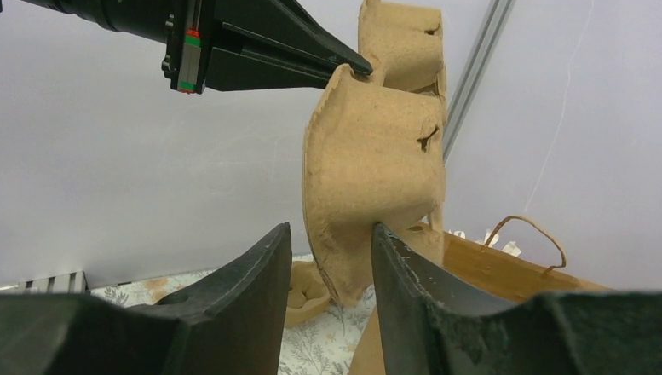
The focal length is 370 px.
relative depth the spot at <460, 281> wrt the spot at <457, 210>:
-75.2 centimetres
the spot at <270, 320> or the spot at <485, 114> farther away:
The spot at <485, 114>
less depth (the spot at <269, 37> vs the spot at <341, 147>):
The spot at <341, 147>
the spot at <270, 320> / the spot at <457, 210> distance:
79.9 centimetres
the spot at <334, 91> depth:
15.9 centimetres
